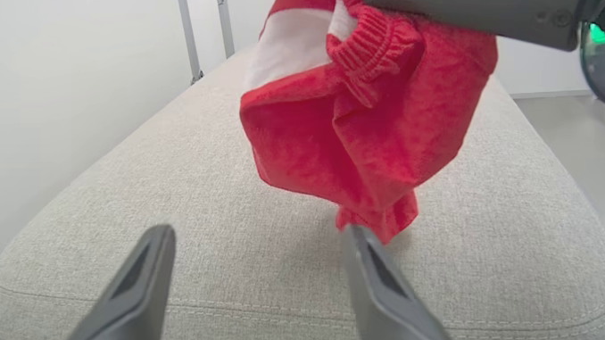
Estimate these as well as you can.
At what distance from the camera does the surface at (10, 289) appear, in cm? around 34.3cm
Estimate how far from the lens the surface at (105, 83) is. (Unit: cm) around 99.9cm
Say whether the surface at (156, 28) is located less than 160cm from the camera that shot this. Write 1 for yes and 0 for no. 1
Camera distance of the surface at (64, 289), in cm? around 32.8cm
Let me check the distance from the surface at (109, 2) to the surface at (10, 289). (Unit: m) around 0.862m
